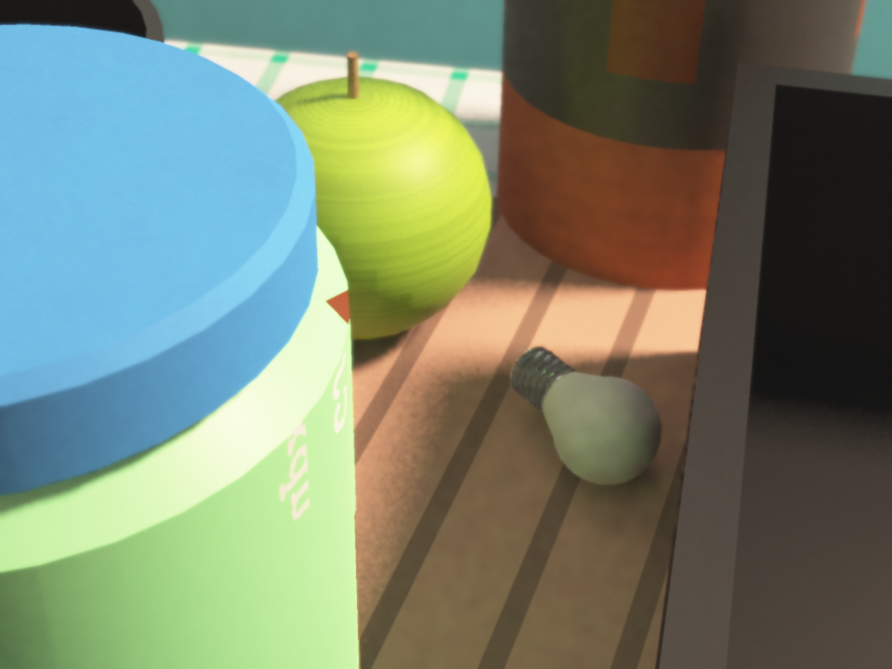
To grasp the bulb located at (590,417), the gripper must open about 1.9 centimeters.
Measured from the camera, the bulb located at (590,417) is 31.1 centimeters away.
